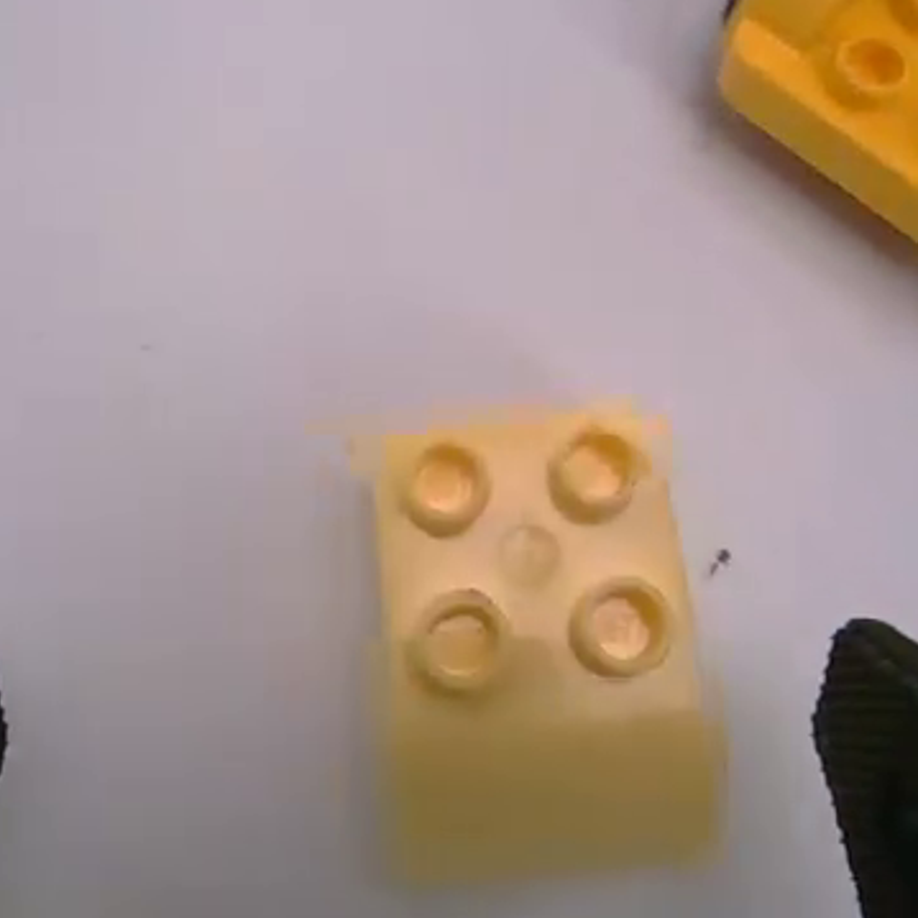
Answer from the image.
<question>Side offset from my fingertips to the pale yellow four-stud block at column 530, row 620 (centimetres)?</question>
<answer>Right 1.2 cm</answer>
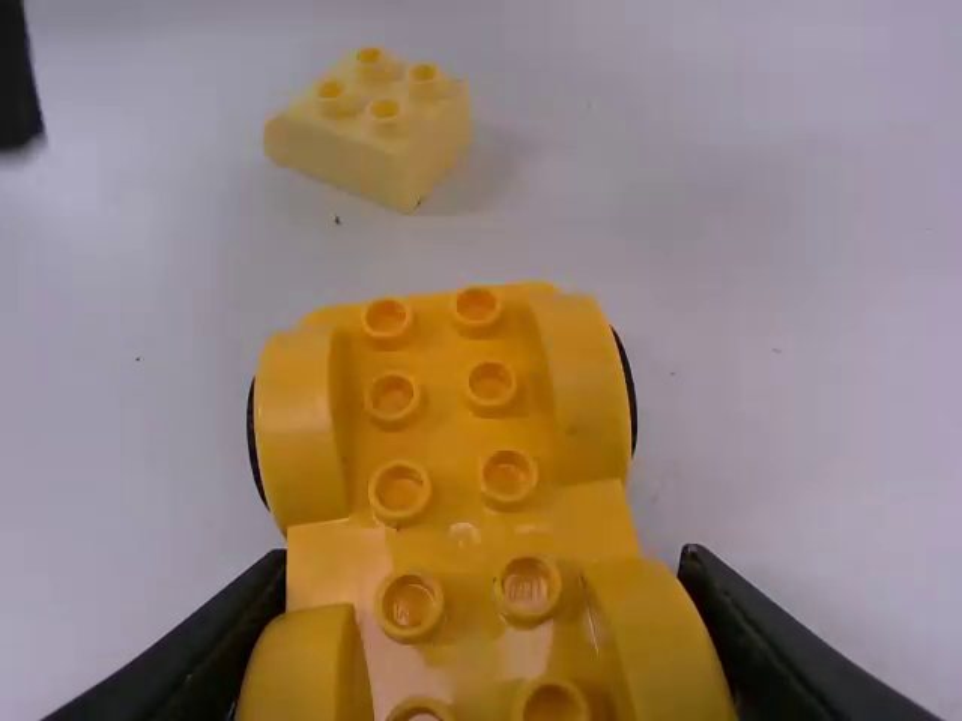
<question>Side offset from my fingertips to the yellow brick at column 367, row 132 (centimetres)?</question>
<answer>Left 2.9 cm</answer>
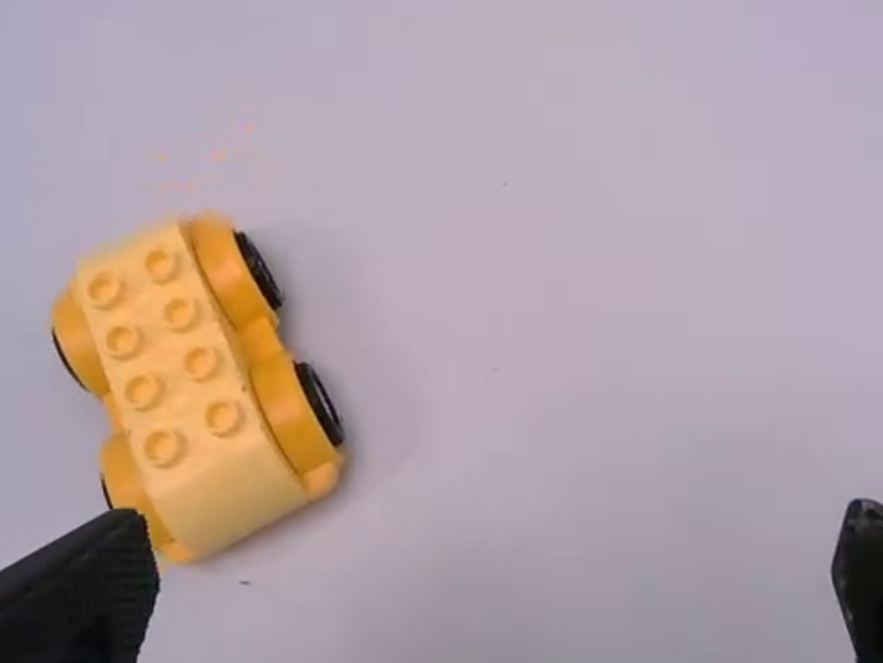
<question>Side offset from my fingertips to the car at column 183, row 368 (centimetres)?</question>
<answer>Left 7.8 cm</answer>
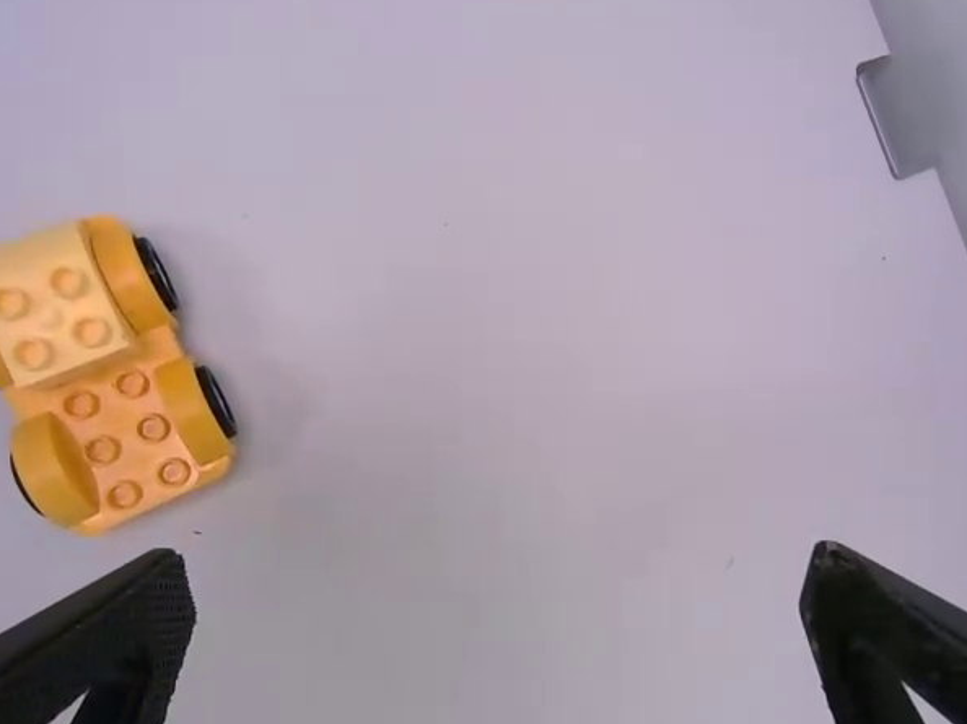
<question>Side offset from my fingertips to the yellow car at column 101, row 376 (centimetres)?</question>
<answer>Left 12.5 cm</answer>
